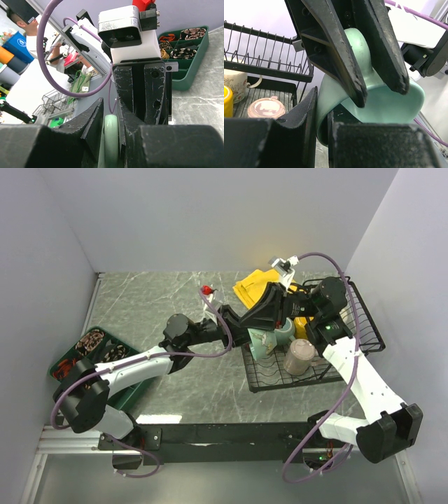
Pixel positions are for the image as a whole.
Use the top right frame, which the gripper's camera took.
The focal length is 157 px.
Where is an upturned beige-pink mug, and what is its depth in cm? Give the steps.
Position in the image: (267, 106)
Edge pixels: (248, 107), (284, 107)
Size in pixels = 284 - 248 = 36 px
Actual size ≈ 8.2 cm
Distance = focal length × actual size / size in pixels = 157 × 8.2 / 36 = 35.8 cm
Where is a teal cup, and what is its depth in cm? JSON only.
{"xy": [390, 101], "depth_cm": 13.9}
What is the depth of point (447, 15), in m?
0.590
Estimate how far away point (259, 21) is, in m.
0.579
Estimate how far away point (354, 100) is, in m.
0.073
